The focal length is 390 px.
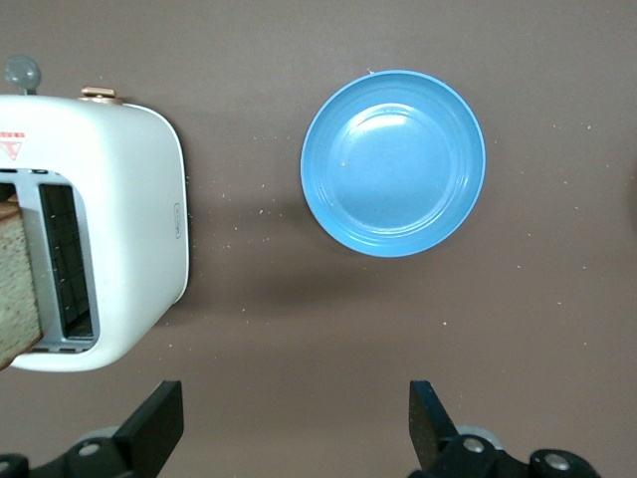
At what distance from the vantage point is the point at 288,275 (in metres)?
0.471

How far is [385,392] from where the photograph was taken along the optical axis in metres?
0.518

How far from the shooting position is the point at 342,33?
15.76 inches

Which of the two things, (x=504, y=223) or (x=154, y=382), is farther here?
(x=154, y=382)

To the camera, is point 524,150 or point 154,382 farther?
point 154,382

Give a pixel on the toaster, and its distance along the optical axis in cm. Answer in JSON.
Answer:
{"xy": [120, 199], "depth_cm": 29.6}

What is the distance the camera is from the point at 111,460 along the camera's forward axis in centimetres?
9.9

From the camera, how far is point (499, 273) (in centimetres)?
47.5

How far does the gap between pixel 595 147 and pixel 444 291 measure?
236 millimetres

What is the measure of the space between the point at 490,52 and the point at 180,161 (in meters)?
0.351

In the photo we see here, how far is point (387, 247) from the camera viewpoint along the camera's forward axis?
445mm

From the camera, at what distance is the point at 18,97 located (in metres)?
0.270

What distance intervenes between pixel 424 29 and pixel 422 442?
0.405m

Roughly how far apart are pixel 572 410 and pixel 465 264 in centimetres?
27.6

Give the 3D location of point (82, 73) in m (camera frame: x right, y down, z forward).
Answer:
(-0.255, -0.181, 0.406)

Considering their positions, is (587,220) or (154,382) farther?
(154,382)

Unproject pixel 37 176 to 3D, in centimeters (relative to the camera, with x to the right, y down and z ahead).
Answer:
(-20.9, -4.9, 28.0)

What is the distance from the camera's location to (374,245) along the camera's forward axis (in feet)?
1.460
